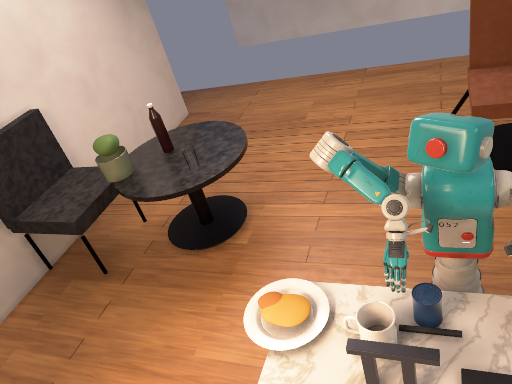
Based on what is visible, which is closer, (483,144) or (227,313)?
(483,144)

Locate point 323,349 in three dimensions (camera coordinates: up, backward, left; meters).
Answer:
(-0.393, -1.079, -0.168)

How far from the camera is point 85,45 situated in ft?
10.845

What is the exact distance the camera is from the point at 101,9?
3466 millimetres

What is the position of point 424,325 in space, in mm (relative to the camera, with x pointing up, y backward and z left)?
(-324, -1050, -409)

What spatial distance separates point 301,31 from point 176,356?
478.5cm

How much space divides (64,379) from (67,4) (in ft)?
8.332

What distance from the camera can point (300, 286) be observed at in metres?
1.244

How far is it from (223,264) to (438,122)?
5.993ft

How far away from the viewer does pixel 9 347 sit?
2458 mm

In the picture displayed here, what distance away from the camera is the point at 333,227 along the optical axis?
8.427 feet

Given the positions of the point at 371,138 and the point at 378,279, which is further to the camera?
the point at 371,138

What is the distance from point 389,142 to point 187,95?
2.747 meters

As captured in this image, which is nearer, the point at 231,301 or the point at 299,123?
the point at 231,301

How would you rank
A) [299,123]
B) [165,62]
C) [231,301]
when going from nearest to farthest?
[231,301] < [299,123] < [165,62]

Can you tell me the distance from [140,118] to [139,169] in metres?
1.426

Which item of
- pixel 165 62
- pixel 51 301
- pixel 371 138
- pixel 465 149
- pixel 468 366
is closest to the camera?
pixel 465 149

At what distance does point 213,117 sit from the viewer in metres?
4.369

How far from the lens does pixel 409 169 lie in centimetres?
283.3

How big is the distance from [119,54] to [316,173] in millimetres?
1971

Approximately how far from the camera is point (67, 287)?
276.2 cm

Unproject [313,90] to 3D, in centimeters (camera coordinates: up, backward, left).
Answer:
(100.0, -426.7, -56.7)

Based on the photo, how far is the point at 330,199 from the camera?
109.97 inches
